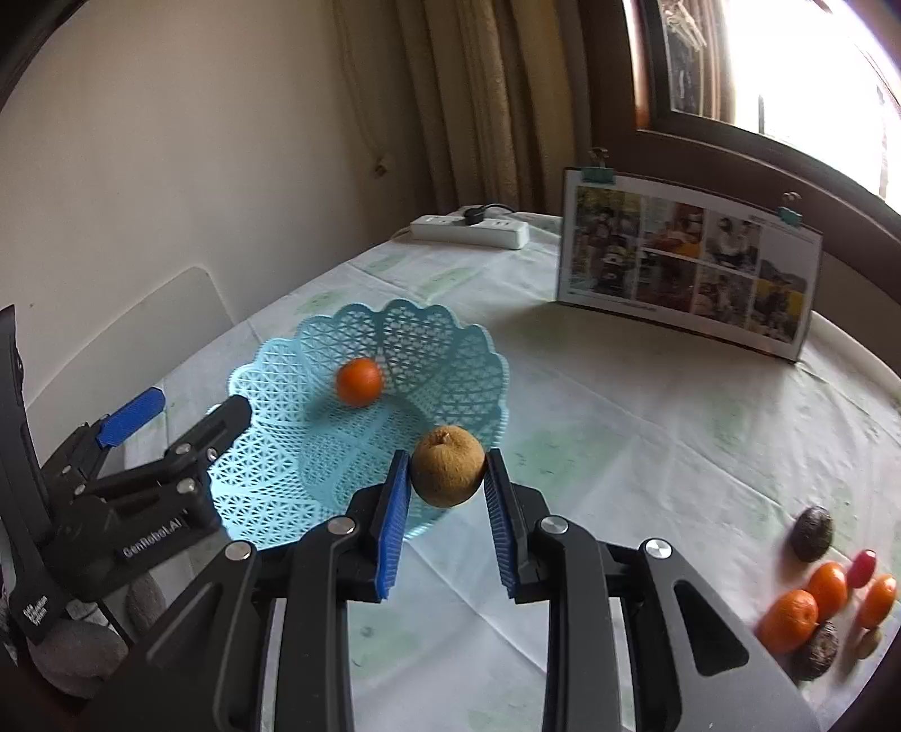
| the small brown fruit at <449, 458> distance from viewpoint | 108 mm |
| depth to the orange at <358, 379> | 255 mm |
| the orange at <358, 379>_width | 37 mm |
